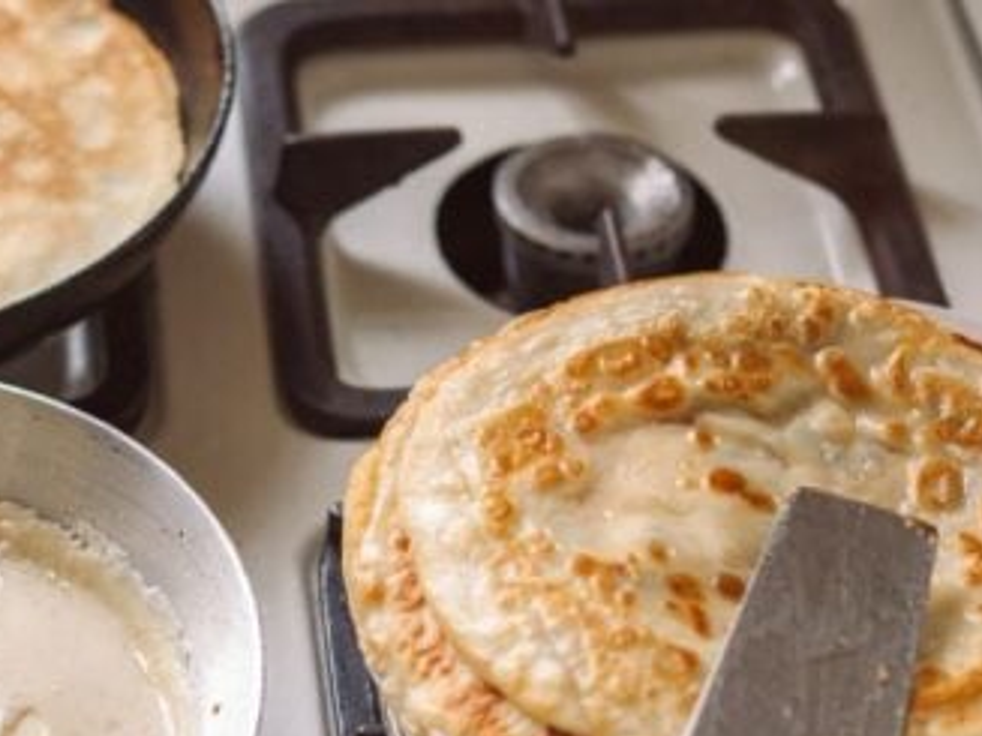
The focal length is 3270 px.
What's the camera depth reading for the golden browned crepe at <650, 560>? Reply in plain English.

Approximately 33.1 inches.

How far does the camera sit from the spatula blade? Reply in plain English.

31.0 inches, roughly.

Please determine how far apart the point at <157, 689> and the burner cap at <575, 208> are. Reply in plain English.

The distance is about 9.9 inches.

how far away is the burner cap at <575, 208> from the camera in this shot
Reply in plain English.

Roughly 41.4 inches from the viewpoint.

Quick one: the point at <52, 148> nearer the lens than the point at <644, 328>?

No

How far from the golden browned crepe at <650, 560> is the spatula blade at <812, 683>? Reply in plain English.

Straight line: 2.7 inches.

